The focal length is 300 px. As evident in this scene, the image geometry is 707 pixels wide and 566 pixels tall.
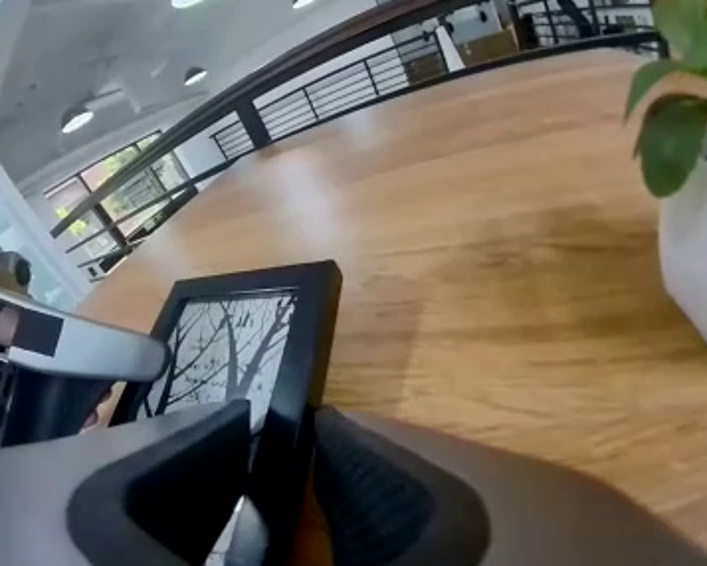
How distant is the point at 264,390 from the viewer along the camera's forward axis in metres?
0.11

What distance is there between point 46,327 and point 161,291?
21.7 cm

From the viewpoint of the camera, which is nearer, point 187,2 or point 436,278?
point 436,278

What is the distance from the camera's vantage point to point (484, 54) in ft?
13.65

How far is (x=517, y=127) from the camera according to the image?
295 millimetres

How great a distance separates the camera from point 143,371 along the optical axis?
0.393 feet

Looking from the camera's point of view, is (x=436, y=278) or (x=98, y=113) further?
(x=98, y=113)

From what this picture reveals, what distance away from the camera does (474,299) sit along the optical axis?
155 mm

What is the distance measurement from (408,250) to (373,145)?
276 millimetres

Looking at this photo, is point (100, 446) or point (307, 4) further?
point (307, 4)

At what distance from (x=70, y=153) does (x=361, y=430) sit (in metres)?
5.69

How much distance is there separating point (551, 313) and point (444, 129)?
311 millimetres

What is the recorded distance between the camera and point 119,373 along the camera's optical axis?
0.364 feet

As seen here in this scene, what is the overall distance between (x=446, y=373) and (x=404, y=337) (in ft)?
0.09

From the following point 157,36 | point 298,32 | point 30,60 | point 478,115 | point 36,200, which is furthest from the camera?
point 298,32

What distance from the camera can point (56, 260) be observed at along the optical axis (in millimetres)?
1547

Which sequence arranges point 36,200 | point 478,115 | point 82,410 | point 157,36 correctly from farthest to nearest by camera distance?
point 157,36 > point 36,200 > point 478,115 > point 82,410

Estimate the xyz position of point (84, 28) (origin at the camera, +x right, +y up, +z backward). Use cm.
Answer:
(-317.6, 324.3, -198.2)

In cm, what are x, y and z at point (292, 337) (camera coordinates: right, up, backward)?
(-2.5, -2.3, -12.3)

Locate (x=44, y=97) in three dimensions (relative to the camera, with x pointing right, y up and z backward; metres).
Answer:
(-4.054, 2.548, -2.226)

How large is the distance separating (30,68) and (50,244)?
2.88m

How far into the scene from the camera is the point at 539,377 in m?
0.11

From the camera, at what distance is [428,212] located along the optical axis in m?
0.23
